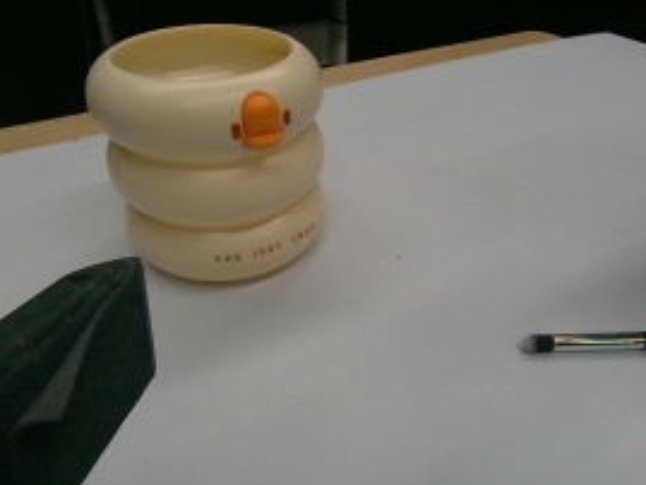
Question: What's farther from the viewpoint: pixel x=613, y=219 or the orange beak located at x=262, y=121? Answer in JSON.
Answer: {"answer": "pixel x=613, y=219"}

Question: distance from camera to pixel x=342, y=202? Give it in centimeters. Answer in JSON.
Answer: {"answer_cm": 31.9}

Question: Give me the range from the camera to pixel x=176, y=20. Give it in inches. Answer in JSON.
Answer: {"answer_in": 62.2}

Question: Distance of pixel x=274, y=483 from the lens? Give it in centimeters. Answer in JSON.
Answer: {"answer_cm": 17.7}

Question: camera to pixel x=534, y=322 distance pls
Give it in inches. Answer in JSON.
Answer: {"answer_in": 9.3}

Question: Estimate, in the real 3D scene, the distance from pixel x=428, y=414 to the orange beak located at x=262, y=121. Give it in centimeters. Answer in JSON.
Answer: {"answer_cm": 13.1}

